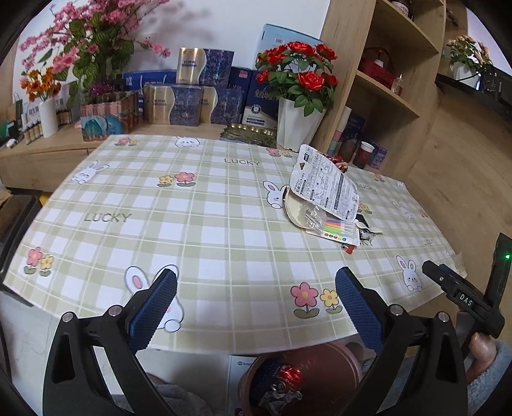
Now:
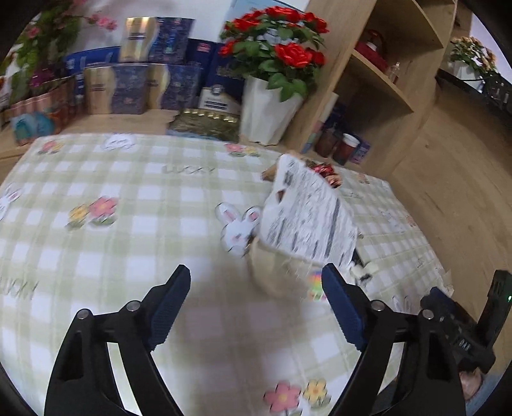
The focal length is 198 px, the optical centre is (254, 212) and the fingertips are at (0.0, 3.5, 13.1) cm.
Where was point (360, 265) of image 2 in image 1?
[364, 224]
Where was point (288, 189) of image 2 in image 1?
[306, 163]
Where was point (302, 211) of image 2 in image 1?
[316, 177]
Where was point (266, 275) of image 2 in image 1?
[295, 213]
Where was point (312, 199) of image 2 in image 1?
[323, 171]
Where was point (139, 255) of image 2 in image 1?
[214, 202]
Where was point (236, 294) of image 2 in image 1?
[276, 226]
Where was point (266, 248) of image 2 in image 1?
[294, 195]
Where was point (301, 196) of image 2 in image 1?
[316, 168]
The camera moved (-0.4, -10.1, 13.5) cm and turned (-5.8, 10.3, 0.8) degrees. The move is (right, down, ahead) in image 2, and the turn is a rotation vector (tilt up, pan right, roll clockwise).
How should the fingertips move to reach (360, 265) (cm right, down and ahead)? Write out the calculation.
Match in image 1: (364, 224)
Lens distortion: too large to triangulate
Estimated depth ≈ 27.5 cm
Right of the camera ≈ 17.0 cm
Down from the camera ≈ 8.4 cm
Offset = (right, down, depth) - fingertips = (17.0, 8.4, 27.5) - (0.0, 3.5, 13.1) = (17.0, 4.9, 14.4) cm
If I closed now, would that point be between the fingertips? no
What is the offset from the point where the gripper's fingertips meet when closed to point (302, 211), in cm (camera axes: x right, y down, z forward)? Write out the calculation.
Match in image 1: (316, 177)
Lens distortion: small
With the camera's turn undone = (316, 177) rotated by (5.8, -10.3, -0.8) degrees = (279, 157)
Disparity in y = 157 - 211 = -54 px
Pixels from centre = 157 - 212 = -55 px
Depth = (focal length * move down - pixels from centre * move ahead) / disparity = (198 * (-10.1) - (-55) * 13.5) / (-54) = (-1999.8 - (-742.5)) / (-54) = -1257.3 / (-54) = 23.3 cm
Right of the camera = (x - centre x) * depth / focal length = (302 - 254) * 23.3 / 198 = 5.6 cm
Down from the camera = (y - centre y) * depth / focal length = (211 - 212) * 23.3 / 198 = -0.1 cm
Offset = (right, down, depth) - fingertips = (5.6, -0.1, 23.3) - (0.0, 3.5, 13.1) = (5.6, -3.6, 10.2) cm
If I closed now, would that point be between the fingertips? no
